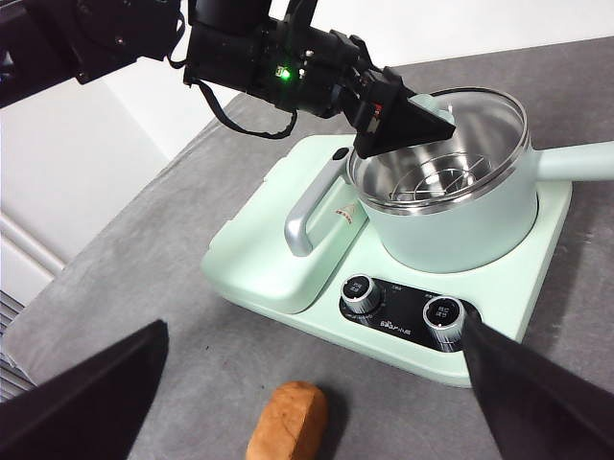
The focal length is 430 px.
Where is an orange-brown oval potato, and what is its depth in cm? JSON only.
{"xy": [291, 425], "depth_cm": 37.1}
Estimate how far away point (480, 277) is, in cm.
37.7
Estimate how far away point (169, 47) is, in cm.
31.4
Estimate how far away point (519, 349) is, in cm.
10.0
